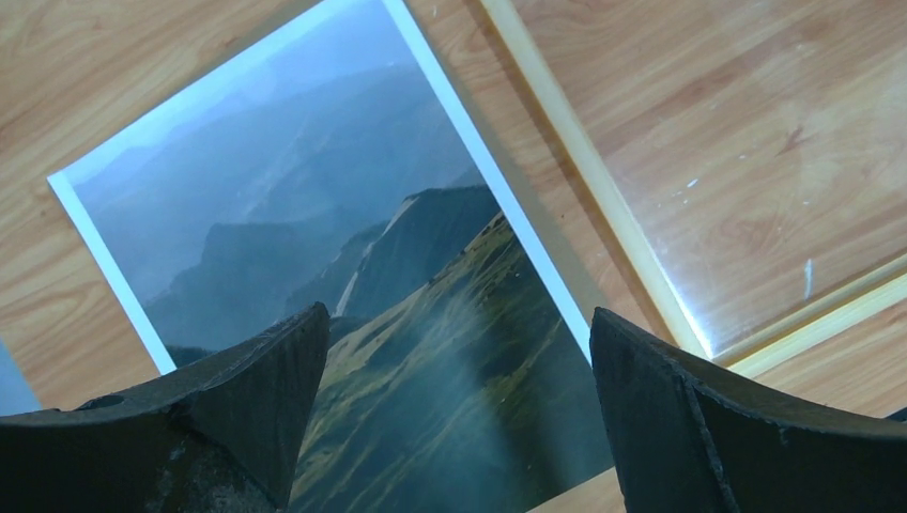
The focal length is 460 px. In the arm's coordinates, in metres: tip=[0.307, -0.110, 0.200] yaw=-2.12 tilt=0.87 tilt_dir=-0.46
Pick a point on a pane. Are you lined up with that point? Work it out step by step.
Pane: at (738, 96)
Where the gripper would land, going straight down: (483, 280)
Offset right in the image ≈ 0.175 m
Offset up in the image ≈ 0.130 m
Image right, in the arm's axes = (cos(yaw), sin(yaw)) = (cos(-2.12), sin(-2.12)) = (-0.522, -0.853)
Image up, in the arm's axes = (-sin(yaw), cos(yaw)) = (0.853, -0.522)
Move = offset right · image right + offset up · image up = 0.175 · (-0.522, -0.853) + 0.130 · (0.853, -0.522) = (0.020, -0.217) m
New position = tip + move = (0.307, -0.110) + (0.020, -0.217) = (0.327, -0.327) m
Distance to move = √(0.020² + (-0.217)²) = 0.218 m
Lined up (within 0.02 m)? 0.218 ≥ 0.02, so no
